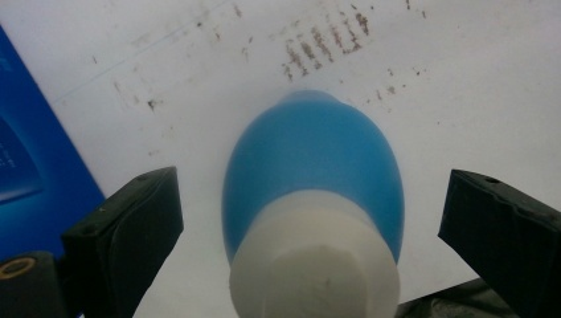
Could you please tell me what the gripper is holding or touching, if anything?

The gripper isn't holding anything; its jaws are open on either side of an object.

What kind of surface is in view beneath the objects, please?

A white surface with dark marks

The blue bottle located at (x=311, y=159) is how far from the camera?

~2.8 inches

Is the camera closer to pixel (x=233, y=135) than to pixel (x=229, y=304)? Return a boolean.

true

Kindly provide the distance between pixel (x=462, y=143) and the blue bottle located at (x=311, y=159).

~8.2 inches

So how far away from us is pixel (x=462, y=143) in this picture?

~9.0 inches

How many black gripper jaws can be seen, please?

Two jaws

